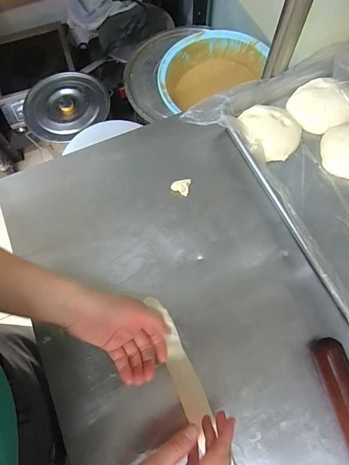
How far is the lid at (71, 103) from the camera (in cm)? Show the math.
Edges: (23, 107), (110, 107)
Actual size: about 32.5 cm
Size in the image = 110 - 23 = 87 px
Focal length: about 300 px
Distance = focal length * actual size / size in the image = 300 * 32.5 / 87 = 112.1 cm
